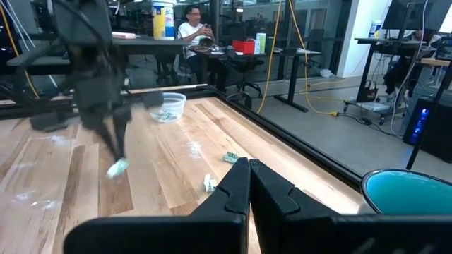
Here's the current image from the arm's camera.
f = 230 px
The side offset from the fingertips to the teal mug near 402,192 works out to 17 centimetres right.
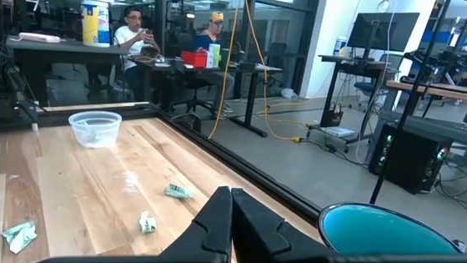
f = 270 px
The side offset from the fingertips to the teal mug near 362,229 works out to 13 centimetres right.
